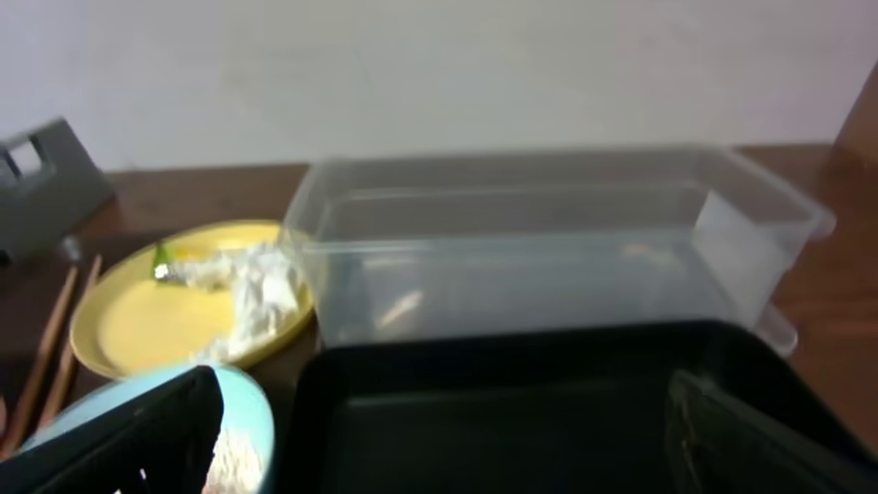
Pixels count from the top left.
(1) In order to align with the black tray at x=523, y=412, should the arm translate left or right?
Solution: Right
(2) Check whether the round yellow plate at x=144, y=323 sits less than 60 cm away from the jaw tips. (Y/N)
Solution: Y
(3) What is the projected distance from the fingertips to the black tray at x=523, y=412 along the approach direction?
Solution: 12.8 cm
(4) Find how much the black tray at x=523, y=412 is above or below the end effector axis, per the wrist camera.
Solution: Down by 12.9 cm
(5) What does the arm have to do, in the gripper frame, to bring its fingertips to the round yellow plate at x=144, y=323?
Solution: Left by 22.6 cm, down by 12.6 cm, forward by 21.2 cm
